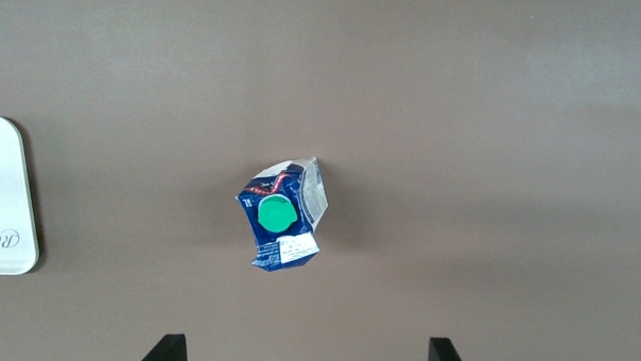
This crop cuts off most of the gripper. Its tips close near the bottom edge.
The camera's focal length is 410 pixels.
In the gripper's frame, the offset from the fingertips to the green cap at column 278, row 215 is 4.2 centimeters to the left, 2.0 centimeters up and 21.1 centimeters forward.
